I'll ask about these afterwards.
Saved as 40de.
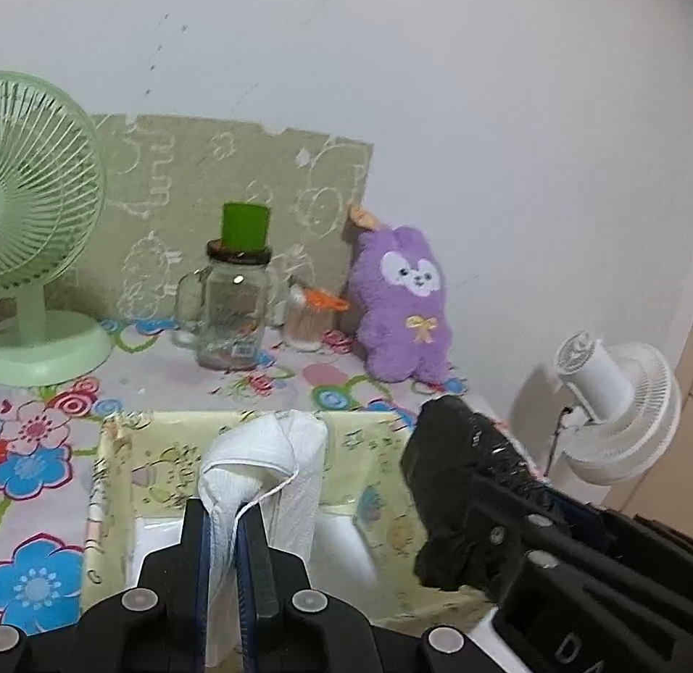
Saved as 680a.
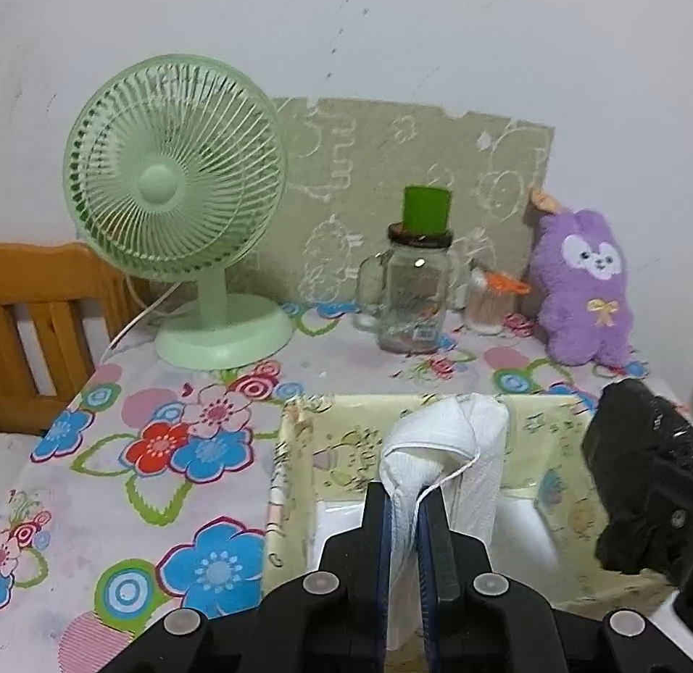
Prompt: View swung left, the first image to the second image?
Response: yes

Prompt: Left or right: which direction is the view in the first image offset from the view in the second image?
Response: right

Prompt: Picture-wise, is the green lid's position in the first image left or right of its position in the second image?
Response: left

